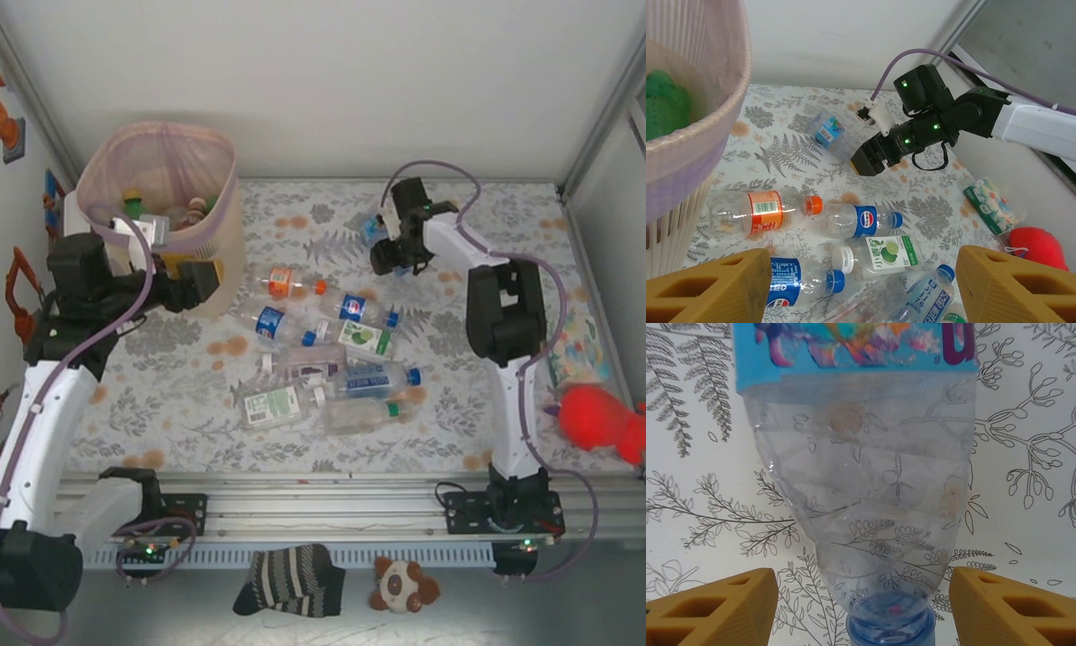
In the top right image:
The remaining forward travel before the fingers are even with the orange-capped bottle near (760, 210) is 0.216m.
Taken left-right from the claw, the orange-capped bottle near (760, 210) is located 0.134m left.
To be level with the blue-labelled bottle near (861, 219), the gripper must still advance 0.275m.
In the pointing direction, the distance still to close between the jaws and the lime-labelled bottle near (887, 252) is 0.253m.
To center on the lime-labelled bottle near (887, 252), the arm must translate right.
